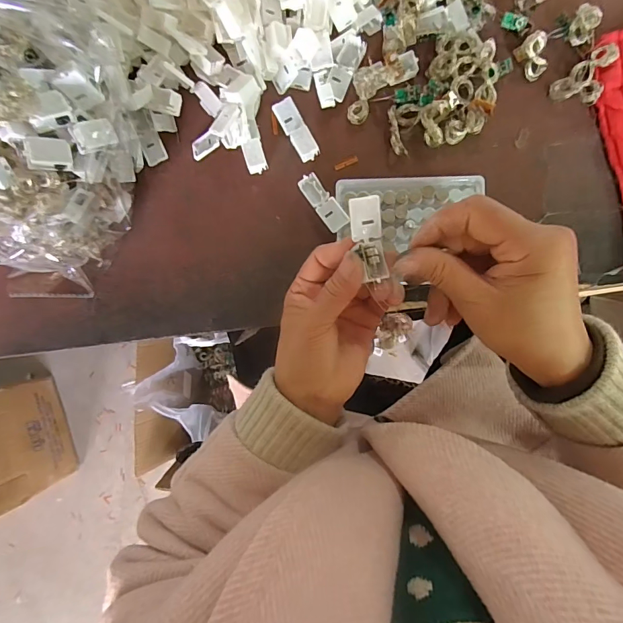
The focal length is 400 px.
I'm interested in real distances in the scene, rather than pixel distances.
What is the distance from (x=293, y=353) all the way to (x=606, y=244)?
0.291 m

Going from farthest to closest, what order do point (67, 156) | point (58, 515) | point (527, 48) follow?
point (58, 515) → point (527, 48) → point (67, 156)

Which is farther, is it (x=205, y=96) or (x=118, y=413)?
(x=118, y=413)

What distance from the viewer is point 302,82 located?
1.186ft

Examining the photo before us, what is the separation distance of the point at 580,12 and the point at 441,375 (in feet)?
1.122

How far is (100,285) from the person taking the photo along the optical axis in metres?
0.377

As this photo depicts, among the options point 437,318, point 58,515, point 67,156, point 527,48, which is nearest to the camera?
point 437,318

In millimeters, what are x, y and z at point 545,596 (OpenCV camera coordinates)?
(96, 117, 158)

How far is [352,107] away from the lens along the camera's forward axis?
354mm

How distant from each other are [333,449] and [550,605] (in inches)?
6.88

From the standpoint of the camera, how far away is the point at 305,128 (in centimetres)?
35.6

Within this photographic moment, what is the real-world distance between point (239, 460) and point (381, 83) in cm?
33.3

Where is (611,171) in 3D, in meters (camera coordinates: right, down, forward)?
(0.265, -0.123, 0.342)

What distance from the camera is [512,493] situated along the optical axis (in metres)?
0.205

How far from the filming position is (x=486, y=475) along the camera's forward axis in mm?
216

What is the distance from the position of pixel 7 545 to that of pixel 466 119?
1492mm

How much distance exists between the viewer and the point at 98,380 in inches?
44.20

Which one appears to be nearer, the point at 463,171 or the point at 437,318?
the point at 437,318

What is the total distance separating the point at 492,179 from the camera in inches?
13.82

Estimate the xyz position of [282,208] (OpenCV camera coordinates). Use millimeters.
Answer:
(-26, -95, 367)

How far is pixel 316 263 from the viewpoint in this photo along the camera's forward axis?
0.292 metres

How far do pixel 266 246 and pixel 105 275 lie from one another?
5.97 inches
